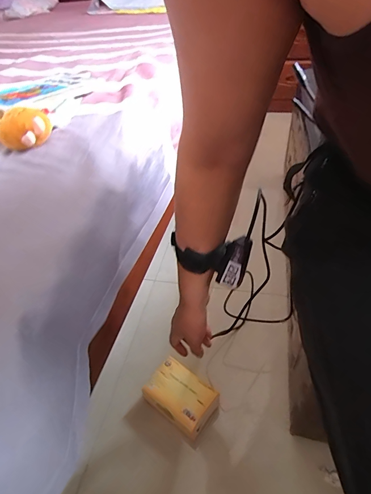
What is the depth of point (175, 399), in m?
0.643
